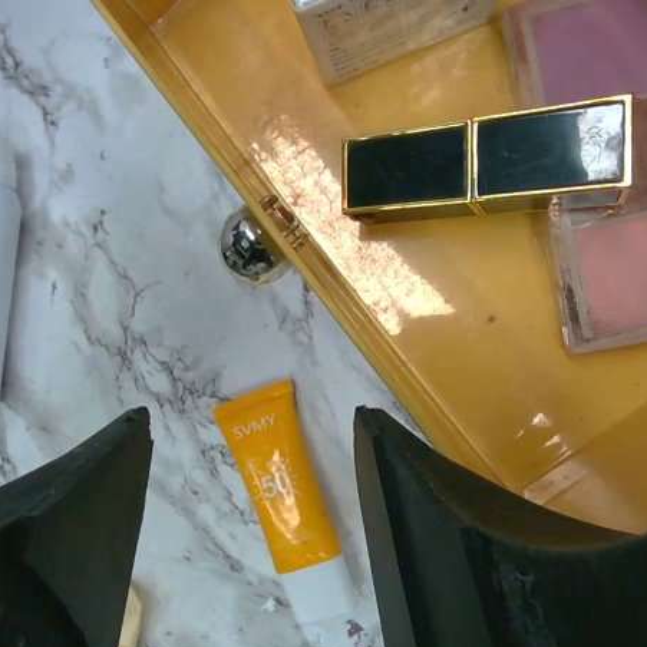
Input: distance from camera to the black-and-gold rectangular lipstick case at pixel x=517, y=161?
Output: Roughly 14cm.
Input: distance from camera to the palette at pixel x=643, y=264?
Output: Roughly 16cm.
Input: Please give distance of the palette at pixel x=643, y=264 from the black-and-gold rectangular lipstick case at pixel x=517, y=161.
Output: Roughly 5cm.
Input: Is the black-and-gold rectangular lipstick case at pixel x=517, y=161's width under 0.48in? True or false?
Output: False.
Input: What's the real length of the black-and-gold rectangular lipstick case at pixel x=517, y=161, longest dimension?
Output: Roughly 7cm.
